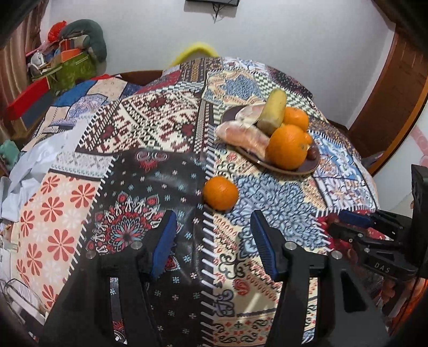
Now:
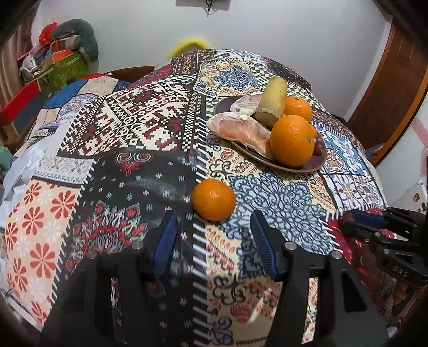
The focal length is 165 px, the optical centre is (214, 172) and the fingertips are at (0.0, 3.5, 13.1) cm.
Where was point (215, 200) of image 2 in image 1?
[222, 193]
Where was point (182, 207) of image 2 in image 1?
[194, 198]
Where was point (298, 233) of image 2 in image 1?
[290, 225]
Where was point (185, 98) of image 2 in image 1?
[195, 106]
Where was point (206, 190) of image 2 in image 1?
[214, 185]
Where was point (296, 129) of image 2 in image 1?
[291, 137]
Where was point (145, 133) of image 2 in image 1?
[161, 136]
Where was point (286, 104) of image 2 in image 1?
[285, 114]
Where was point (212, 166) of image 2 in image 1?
[219, 167]
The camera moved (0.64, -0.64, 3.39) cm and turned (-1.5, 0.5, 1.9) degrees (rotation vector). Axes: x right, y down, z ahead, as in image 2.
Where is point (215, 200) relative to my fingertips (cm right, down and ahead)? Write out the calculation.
Match in image 1: (222, 193)
Lens distortion: small
With the camera's turn undone = (222, 193) rotated by (1.5, -0.5, -1.9) degrees = (221, 188)
Parallax in y = 188 − 200 = -12 px
Pixels from centre = 188 − 172 = 16 px
Depth = (focal length × move down − pixels from centre × move ahead) ÷ parallax = (165 × (-0.64) − 16 × 3.39) ÷ (-12) = (-105.6 − 54.24) ÷ (-12) = -159.84 ÷ (-12) = 13.3 cm
Right of the camera = (x − centre x) × depth ÷ focal length = (215 − 214) × 13.3 ÷ 165 = 0.1 cm
Down from the camera = (y − centre y) × depth ÷ focal length = (200 − 172) × 13.3 ÷ 165 = 2.3 cm
Offset = (right, down, depth) − fingertips = (0.1, 2.3, 13.3) − (0.0, 3.5, 13.1) = (0.1, -1.2, 0.2) cm
If I closed now, would that point be between the fingertips? maybe
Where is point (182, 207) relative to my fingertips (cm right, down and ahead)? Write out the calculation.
Match in image 1: (194, 198)
Lens distortion: small
With the camera's turn undone = (194, 198) rotated by (1.5, -0.5, -1.9) degrees = (193, 194)
Parallax in y = 194 − 207 = -13 px
Pixels from centre = 194 − 172 = 22 px
Depth = (focal length × move down − pixels from centre × move ahead) ÷ parallax = (165 × (-0.64) − 22 × 3.39) ÷ (-13) = (-105.6 − 74.58) ÷ (-13) = -180.18 ÷ (-13) = 13.9 cm
Right of the camera ≈ -2.8 cm
Down from the camera ≈ 3.1 cm
Offset = (right, down, depth) − fingertips = (-2.8, 3.1, 13.9) − (0.0, 3.5, 13.1) = (-2.8, -0.4, 0.8) cm
If I closed now, would that point be between the fingertips? maybe
